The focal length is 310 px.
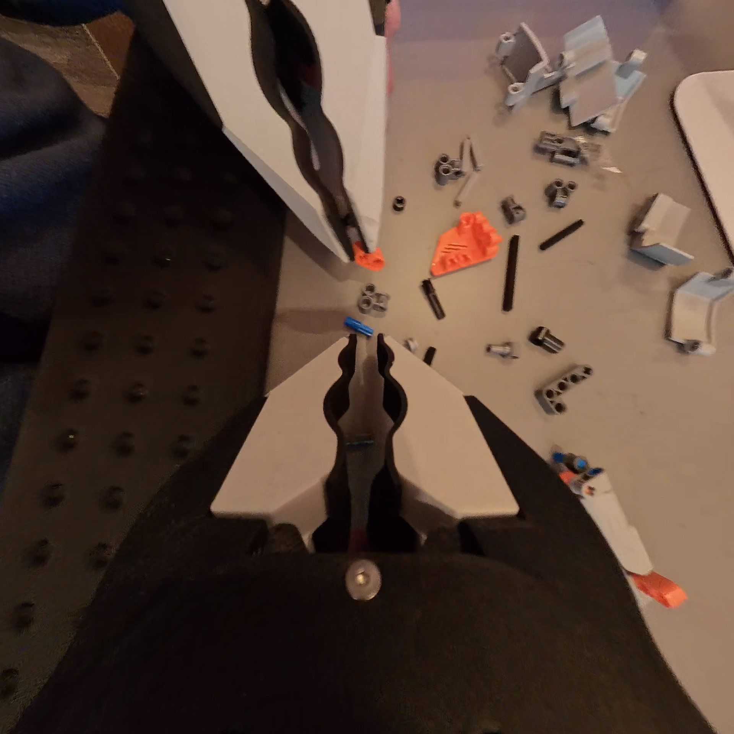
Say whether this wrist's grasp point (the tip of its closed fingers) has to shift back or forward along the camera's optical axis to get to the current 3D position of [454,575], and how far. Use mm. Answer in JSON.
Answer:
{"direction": "back", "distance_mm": 103}

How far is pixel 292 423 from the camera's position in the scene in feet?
0.276

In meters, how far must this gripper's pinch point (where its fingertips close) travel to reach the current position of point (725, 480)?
0.200

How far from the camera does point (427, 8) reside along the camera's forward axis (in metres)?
0.217

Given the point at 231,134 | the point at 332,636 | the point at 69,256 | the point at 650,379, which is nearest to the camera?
the point at 332,636

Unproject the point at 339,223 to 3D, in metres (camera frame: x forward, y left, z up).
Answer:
(0.123, 0.011, 0.057)

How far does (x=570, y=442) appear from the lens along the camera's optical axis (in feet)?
0.527

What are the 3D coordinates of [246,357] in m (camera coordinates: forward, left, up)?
(0.144, 0.057, 0.004)

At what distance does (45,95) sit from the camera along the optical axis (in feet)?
0.530

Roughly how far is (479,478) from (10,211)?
0.216 meters

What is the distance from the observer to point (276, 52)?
14.1 centimetres

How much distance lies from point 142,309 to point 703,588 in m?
0.298

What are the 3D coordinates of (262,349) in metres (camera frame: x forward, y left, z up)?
(0.151, 0.051, 0.009)

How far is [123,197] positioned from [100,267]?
1.53 inches

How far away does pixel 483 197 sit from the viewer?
7.42 inches

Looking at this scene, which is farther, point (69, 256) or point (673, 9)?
point (673, 9)

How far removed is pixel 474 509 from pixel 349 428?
9.8cm

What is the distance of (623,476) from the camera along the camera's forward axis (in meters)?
0.158

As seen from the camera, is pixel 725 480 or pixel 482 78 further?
pixel 482 78

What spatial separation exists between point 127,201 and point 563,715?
222 mm

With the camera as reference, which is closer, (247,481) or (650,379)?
(247,481)

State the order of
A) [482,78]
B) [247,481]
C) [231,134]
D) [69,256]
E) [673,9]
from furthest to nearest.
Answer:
[673,9]
[482,78]
[69,256]
[231,134]
[247,481]

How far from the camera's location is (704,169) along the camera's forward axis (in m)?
0.195

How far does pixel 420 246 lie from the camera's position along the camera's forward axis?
0.180 m

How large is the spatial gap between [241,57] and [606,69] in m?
0.230

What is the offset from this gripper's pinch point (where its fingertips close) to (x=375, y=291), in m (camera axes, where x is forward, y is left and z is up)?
(0.012, -0.004, 0.026)

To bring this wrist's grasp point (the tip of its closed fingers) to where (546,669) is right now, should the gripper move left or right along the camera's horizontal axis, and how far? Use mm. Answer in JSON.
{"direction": "right", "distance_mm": 23}
